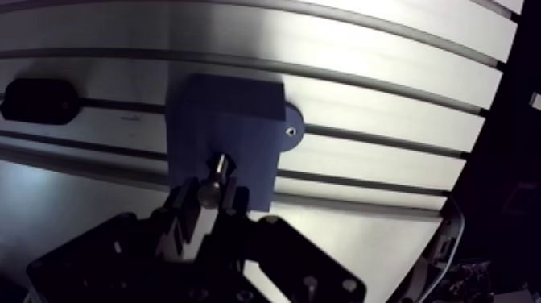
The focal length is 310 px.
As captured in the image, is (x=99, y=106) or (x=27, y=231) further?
(x=27, y=231)

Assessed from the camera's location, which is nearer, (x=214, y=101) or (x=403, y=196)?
(x=214, y=101)

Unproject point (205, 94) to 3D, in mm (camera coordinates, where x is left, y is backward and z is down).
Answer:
(41, -201, -44)

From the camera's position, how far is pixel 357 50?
0.224 metres

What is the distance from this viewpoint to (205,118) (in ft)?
0.605

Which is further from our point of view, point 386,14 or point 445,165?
point 445,165

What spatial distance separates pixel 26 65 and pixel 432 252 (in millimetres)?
505

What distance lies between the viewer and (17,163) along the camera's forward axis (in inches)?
11.21

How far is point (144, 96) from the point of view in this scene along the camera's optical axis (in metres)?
0.251

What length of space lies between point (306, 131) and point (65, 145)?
255 millimetres

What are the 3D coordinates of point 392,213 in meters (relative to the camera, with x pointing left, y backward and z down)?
(-0.133, -0.306, 0.057)

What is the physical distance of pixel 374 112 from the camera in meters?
0.252

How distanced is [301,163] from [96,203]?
0.233m

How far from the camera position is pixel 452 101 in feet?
0.815

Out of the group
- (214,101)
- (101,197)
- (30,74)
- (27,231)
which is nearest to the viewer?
(214,101)

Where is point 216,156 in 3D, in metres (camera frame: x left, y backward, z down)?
(0.032, -0.196, -0.002)

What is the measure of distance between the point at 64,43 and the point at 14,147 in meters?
0.170

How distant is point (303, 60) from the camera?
23.0cm

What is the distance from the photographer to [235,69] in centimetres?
23.8

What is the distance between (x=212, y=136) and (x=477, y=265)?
230.0 centimetres

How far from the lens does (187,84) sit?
244 millimetres

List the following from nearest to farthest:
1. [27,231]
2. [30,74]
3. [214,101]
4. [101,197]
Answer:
[214,101] → [30,74] → [101,197] → [27,231]

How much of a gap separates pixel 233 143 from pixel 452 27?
0.661 feet
